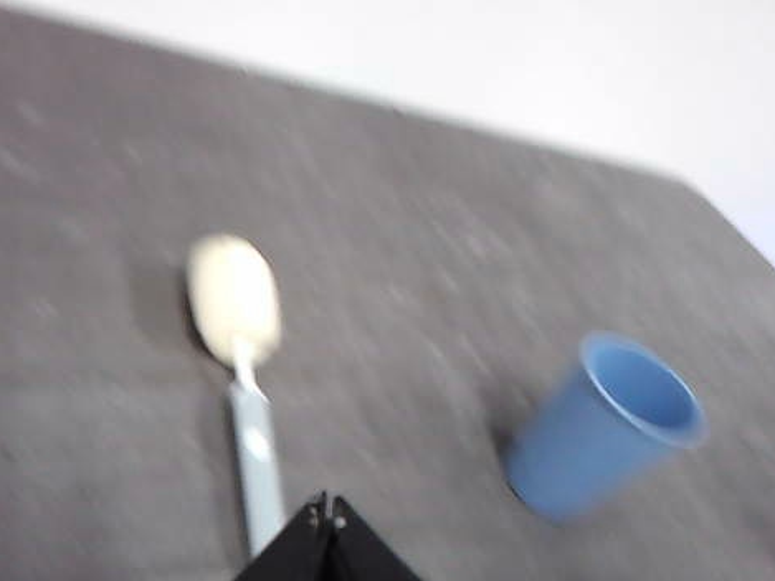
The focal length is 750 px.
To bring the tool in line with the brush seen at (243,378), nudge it left.
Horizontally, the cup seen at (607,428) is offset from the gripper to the right.
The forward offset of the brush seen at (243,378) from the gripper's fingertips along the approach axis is 303 mm.
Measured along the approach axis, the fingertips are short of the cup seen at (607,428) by 282 mm.
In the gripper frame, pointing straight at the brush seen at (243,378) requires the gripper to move down.
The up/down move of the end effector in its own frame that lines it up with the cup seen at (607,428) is 112 mm down.
